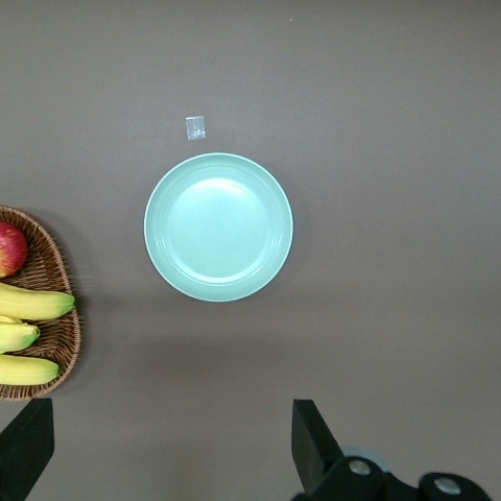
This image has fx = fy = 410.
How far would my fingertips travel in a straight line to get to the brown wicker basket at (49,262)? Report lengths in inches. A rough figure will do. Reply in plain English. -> 18 in away.
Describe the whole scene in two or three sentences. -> A plain, light turquoise plate sits on a grey-brown surface, with a small, shiny, clear-looking square just above it. At the left edge, a brown wicker basket holds bananas and a red fruit that looks like an apple. Dark gripper parts are visible along the bottom of the picture.
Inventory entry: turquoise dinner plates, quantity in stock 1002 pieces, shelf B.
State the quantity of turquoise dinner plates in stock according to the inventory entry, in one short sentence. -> The entry lists 1002 pieces in stock.
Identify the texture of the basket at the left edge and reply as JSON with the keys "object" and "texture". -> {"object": "basket", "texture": "woven"}
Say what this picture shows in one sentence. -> The picture shows an empty turquoise plate on a grey-brown surface beside a partly visible wicker basket of fruit, with black gripper parts at the bottom.
